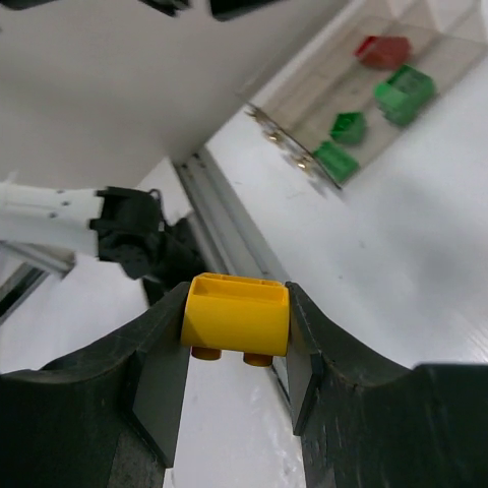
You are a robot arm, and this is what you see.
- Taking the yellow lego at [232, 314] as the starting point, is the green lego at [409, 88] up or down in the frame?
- up
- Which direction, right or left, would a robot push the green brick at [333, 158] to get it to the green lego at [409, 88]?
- right
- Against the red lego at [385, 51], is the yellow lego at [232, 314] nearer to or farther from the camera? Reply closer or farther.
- closer
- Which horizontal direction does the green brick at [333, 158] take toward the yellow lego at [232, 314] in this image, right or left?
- left
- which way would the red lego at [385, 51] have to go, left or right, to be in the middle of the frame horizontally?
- left
